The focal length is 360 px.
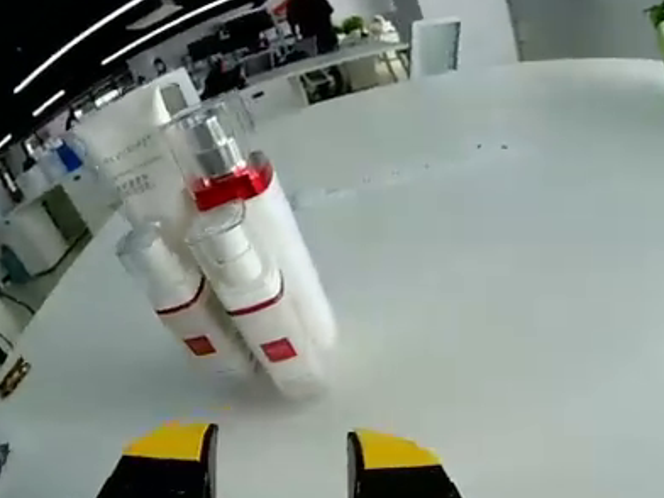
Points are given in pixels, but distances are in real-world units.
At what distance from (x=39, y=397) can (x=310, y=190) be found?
1.308 feet

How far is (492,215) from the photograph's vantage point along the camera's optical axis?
298mm

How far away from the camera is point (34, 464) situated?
180mm

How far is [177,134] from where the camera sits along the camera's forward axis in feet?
0.508

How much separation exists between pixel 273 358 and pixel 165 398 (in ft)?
0.393

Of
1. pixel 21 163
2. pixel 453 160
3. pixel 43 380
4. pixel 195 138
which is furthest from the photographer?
pixel 21 163

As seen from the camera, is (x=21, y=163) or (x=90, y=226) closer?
(x=90, y=226)

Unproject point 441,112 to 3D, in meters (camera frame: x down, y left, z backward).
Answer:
(-0.236, -0.195, -0.573)

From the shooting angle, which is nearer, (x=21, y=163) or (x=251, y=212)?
(x=251, y=212)

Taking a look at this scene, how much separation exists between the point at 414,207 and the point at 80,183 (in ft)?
8.910

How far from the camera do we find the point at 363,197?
1.271 feet

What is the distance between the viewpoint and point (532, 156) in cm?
36.7

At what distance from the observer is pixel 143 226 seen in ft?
0.555

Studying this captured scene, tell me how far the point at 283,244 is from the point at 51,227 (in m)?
3.660

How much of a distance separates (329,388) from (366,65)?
15.067ft

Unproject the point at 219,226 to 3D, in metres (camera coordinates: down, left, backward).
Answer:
(-0.010, 0.047, -0.145)

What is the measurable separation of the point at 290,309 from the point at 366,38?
5.153m

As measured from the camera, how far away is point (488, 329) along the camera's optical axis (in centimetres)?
20.4

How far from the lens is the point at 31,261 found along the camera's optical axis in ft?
8.588

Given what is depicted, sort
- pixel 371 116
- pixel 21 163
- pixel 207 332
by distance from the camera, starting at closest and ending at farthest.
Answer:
pixel 207 332 < pixel 371 116 < pixel 21 163

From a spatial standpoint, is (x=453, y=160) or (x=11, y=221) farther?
(x=11, y=221)

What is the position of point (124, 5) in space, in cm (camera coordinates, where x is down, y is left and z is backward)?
(-333.2, 260.0, -335.6)

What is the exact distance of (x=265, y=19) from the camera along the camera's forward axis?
4019 mm
